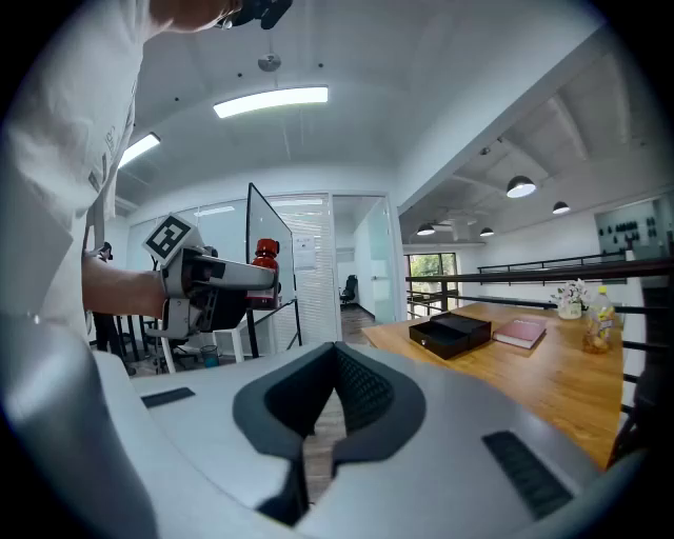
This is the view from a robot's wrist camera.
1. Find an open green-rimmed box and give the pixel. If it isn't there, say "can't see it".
can't see it
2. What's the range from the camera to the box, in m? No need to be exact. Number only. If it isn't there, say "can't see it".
0.6
